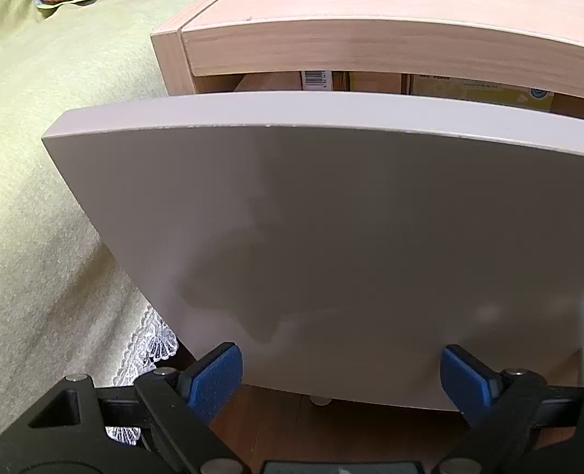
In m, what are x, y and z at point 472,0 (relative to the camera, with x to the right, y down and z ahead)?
(0.075, -0.107, 0.147)

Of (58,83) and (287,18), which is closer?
(287,18)

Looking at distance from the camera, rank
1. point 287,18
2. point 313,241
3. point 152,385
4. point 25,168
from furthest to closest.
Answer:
1. point 25,168
2. point 287,18
3. point 313,241
4. point 152,385

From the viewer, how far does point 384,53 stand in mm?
147

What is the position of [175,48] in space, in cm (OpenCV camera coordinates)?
(-5.4, -8.5, 16.6)

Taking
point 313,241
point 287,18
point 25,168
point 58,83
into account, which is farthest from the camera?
point 58,83

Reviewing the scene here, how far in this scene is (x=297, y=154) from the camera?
95mm

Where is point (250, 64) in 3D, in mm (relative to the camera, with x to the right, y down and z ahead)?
(-19, -74, 166)

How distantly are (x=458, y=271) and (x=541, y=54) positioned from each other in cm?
9.6

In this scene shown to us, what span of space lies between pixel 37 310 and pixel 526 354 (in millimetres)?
323

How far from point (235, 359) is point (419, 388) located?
87 millimetres

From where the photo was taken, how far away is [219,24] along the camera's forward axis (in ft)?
0.507

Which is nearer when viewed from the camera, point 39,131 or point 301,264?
point 301,264

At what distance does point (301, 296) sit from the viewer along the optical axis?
0.137 m

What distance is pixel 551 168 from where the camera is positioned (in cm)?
7.5

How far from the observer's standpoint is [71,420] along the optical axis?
0.274 ft

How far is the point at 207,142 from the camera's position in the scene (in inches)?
3.93

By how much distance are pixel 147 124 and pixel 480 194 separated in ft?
0.279

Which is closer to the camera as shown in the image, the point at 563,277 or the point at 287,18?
the point at 563,277

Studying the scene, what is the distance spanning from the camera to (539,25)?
4.92 inches

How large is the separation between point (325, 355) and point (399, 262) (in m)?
0.067

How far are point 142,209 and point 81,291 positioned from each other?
0.820ft

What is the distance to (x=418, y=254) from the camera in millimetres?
107
